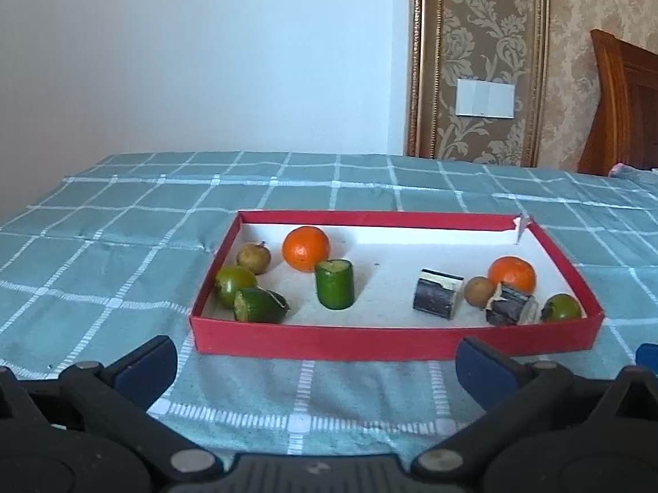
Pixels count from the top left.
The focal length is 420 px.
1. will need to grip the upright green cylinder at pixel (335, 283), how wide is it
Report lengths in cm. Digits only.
3
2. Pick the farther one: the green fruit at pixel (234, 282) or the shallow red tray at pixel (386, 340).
green fruit
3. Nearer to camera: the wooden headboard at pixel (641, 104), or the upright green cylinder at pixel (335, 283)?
upright green cylinder
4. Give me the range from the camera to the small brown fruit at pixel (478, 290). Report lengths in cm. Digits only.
33
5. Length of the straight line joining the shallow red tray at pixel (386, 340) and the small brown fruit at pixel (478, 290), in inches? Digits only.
4
